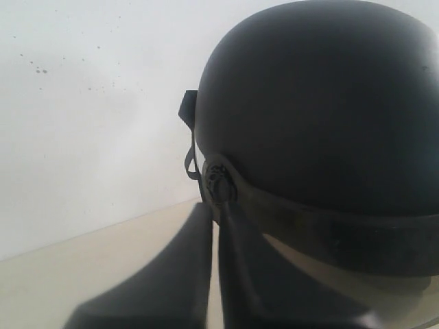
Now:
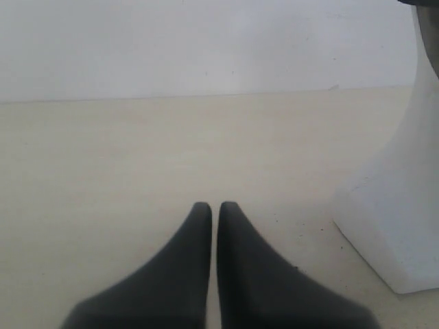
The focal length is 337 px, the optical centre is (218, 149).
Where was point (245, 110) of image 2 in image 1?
[138, 250]
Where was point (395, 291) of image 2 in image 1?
out of view
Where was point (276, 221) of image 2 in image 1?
out of view
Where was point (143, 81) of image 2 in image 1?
[20, 249]
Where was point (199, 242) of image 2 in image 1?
on the gripper
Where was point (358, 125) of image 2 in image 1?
hidden
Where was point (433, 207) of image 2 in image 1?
out of view
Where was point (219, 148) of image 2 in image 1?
hidden
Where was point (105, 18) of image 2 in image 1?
out of view
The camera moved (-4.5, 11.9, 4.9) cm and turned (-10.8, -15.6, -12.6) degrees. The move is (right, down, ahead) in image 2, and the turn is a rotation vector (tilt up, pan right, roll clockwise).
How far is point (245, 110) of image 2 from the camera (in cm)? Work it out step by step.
Same point in image 1: (138, 250)
Lens distortion: small
Without the rotation = (138, 250) rotated by (10.8, 15.6, 12.6) degrees = (220, 173)
Disparity in y = 173 − 110 = 63 px
Pixels from centre = 173 − 149 = 24 px
Depth = (focal length × move down − pixels from centre × move ahead) / disparity = (337 × 11.9 − 24 × 4.9) / 63 = (4010.3 − 117.6) / 63 = 3892.7 / 63 = 61.8 cm
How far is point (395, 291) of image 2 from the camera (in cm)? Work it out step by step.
Same point in image 1: out of view, so can't triangulate
Depth ≈ 32.3 cm
